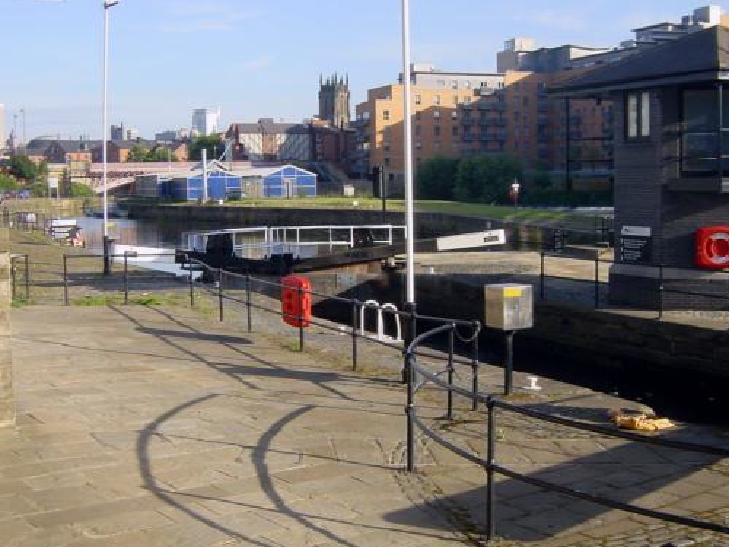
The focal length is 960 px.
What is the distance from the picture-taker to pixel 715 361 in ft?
56.1

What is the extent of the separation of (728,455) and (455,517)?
2533 mm

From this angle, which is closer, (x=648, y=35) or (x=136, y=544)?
(x=136, y=544)

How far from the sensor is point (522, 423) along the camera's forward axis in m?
9.87

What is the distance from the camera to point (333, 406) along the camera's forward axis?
10563 mm

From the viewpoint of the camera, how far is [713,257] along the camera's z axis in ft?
63.8

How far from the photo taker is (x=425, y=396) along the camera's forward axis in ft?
37.0

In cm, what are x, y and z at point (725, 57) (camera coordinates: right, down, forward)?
(699, -418, 1849)

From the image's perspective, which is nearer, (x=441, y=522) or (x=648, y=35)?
(x=441, y=522)

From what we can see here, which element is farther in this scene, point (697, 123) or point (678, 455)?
point (697, 123)

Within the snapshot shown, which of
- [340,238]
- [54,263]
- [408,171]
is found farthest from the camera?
[340,238]

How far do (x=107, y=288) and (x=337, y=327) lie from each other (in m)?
10.8

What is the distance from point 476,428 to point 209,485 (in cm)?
307

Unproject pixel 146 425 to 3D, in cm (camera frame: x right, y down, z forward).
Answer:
(-217, 151, 961)

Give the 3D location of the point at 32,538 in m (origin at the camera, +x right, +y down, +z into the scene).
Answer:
(-2.20, 1.76, 6.43)

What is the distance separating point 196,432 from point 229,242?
2529 cm

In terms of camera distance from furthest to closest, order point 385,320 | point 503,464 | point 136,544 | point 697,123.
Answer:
point 385,320, point 697,123, point 503,464, point 136,544

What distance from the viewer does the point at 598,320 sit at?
20.1 m

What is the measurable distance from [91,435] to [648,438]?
591 centimetres

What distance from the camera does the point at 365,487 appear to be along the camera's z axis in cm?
755

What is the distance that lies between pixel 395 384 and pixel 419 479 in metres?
4.15

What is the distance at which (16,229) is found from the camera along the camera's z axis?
191 ft

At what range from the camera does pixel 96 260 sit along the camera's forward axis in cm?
3653
